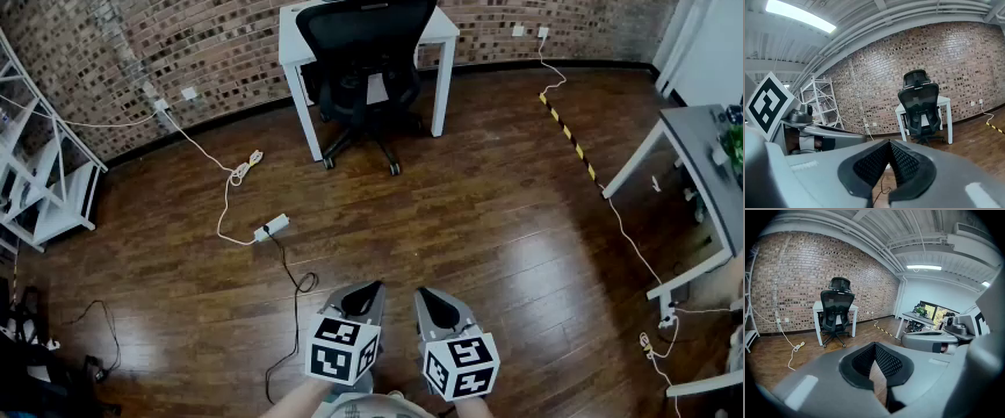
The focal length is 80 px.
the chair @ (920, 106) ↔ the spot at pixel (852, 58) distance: 2.02 m
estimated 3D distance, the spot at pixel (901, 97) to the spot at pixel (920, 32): 1.60 m
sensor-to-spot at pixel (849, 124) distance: 2.40 m
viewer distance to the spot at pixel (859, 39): 1.80 m
